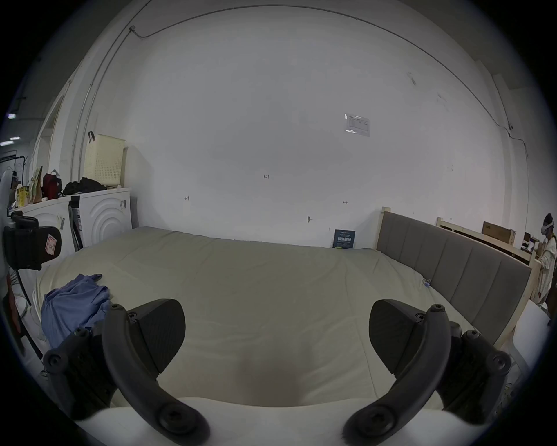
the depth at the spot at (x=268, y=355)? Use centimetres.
Approx. 32.5 cm
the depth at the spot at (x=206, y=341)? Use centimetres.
Approx. 33.3 cm
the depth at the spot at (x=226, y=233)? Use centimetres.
Approx. 126.2 cm
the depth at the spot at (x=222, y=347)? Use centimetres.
Approx. 32.9 cm
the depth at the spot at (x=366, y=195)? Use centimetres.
Approx. 118.7 cm
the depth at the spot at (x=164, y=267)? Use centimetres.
Approx. 63.2 cm
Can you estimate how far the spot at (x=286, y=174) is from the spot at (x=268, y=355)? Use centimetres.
Approx. 109.2 cm
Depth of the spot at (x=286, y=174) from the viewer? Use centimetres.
Approx. 117.3 cm
